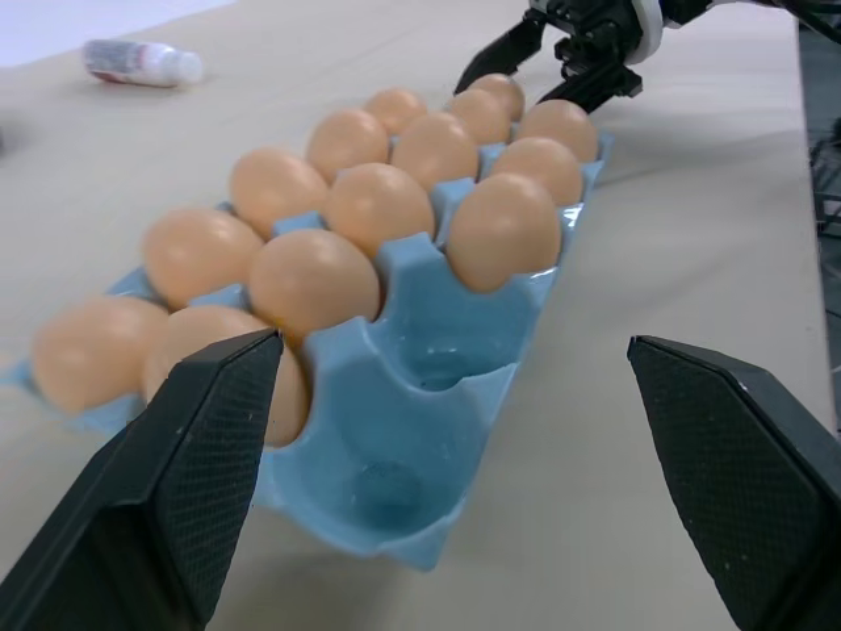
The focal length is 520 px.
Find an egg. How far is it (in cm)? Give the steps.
Position in the image: (503, 235)
Opposite edges: (446, 253), (555, 207)
Apparent size = √((555 - 446)² + (253 - 207)²) = 118 px
True size ≈ 4.3 cm
Depth = focal length × true size / apparent size = 520 × 4.3 / 118 = 18.9 cm
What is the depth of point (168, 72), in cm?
47.3
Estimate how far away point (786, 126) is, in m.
0.348
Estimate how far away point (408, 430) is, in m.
0.148
